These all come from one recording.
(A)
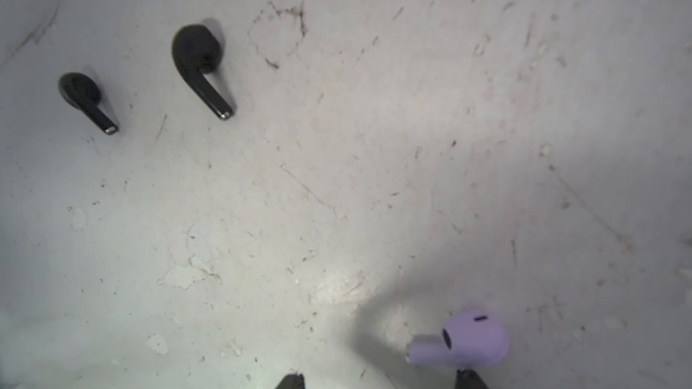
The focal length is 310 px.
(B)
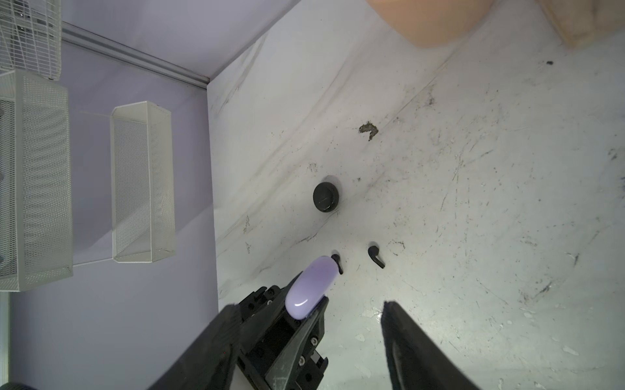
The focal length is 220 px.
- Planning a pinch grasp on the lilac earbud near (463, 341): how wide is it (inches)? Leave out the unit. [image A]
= 0.6
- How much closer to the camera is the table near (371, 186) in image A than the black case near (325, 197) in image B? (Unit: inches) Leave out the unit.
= 10.6
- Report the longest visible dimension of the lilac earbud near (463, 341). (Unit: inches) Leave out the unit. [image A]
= 1.3
